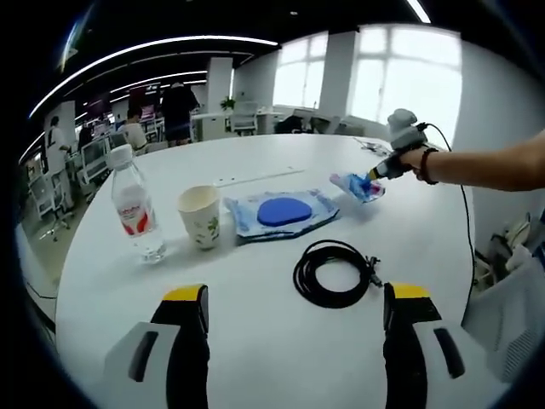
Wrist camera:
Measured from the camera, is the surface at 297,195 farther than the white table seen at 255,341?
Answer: Yes
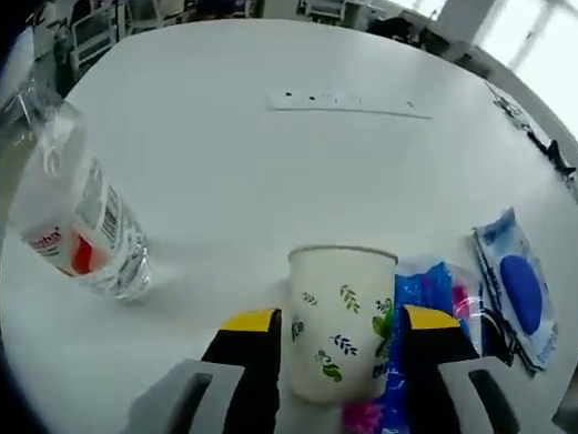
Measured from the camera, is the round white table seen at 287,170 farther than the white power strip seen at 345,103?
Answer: No
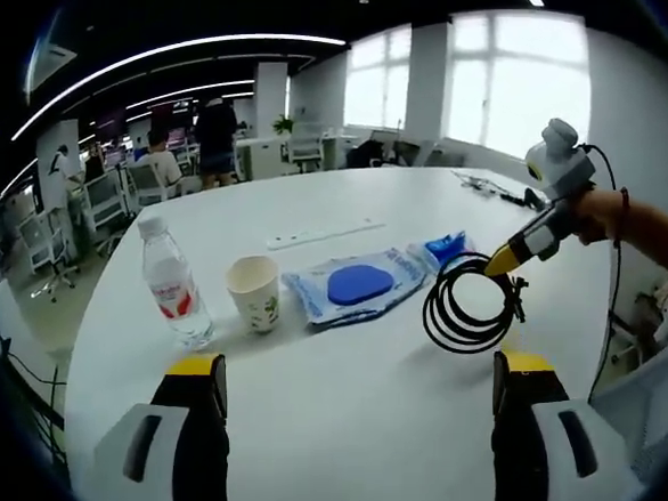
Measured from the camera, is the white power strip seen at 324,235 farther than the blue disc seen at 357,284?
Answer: Yes
